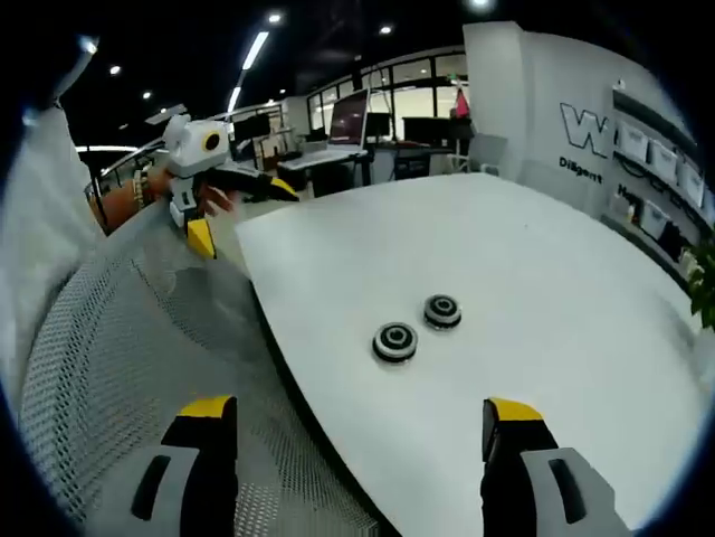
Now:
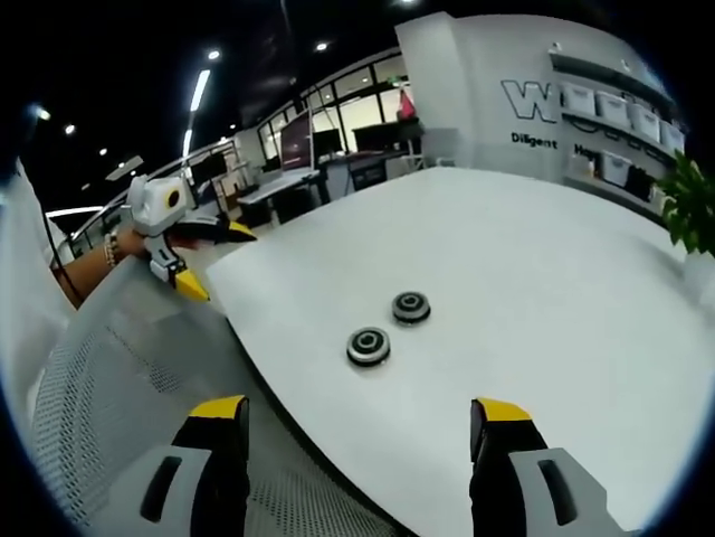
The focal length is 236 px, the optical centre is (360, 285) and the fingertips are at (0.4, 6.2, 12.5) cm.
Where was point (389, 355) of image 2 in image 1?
[415, 355]
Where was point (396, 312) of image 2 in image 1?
[427, 313]
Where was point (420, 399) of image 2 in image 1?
[438, 406]
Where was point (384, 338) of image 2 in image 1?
[413, 337]
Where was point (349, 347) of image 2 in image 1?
[376, 338]
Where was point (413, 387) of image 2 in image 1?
[433, 392]
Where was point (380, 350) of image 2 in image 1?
[407, 348]
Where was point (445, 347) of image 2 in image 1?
[469, 357]
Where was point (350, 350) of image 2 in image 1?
[376, 342]
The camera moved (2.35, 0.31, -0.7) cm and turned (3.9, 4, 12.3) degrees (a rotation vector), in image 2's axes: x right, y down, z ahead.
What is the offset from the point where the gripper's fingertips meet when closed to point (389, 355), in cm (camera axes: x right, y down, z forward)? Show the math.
In image 1: (415, 355)
Lens distortion: too large to triangulate
Depth by eye ≈ 22.6 cm
Right of the camera ≈ 2.9 cm
Down from the camera ≈ 6.9 cm
Offset = (right, down, depth) − fingertips = (2.9, 6.9, 22.6) − (0.4, 6.2, 12.5) = (2.5, 0.7, 10.1) cm
Between the fingers? no
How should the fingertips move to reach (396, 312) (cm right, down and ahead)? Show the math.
In image 1: (427, 313)
Lens distortion: too large to triangulate
Depth by eye ≈ 25.1 cm
Right of the camera = (x − centre x) × depth / focal length = (396 − 360) × 25.1 / 236 = 3.8 cm
Down from the camera = (y − centre y) × depth / focal length = (312 − 285) × 25.1 / 236 = 2.9 cm
Offset = (right, down, depth) − fingertips = (3.8, 2.9, 25.1) − (0.4, 6.2, 12.5) = (3.4, -3.3, 12.6) cm
Between the fingers? no
